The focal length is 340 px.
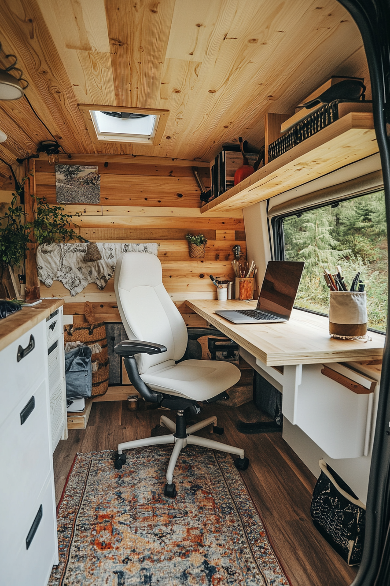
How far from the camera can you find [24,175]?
285cm

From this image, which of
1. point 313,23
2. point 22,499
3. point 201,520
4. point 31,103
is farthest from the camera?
point 31,103

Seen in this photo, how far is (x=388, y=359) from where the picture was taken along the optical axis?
1066 millimetres

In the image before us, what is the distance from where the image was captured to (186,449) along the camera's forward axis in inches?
86.4

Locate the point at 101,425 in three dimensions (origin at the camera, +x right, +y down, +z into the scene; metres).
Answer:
(-0.70, 0.99, 2.55)

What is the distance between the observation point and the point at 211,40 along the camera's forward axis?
141cm

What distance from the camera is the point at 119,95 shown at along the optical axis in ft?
6.28

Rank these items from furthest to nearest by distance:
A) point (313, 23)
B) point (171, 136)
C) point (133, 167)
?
point (133, 167) → point (171, 136) → point (313, 23)

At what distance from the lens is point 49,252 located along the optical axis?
9.25 ft

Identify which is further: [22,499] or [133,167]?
[133,167]

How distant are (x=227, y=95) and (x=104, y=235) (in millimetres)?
1579

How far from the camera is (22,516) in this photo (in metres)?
1.01

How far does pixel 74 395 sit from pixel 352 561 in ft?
6.18

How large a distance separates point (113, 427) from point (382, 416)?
195 centimetres

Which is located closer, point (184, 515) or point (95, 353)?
point (184, 515)

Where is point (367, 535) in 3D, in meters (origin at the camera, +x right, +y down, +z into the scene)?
(0.59, 0.82, 1.16)

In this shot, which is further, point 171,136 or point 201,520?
point 171,136

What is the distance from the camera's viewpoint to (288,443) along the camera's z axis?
2.21 metres

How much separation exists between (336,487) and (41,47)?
226cm

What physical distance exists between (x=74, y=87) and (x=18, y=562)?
6.66 feet

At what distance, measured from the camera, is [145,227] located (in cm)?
304

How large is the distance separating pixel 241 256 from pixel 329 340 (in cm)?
184

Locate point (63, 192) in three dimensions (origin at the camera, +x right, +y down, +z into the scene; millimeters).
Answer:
(-1116, -849, 2894)
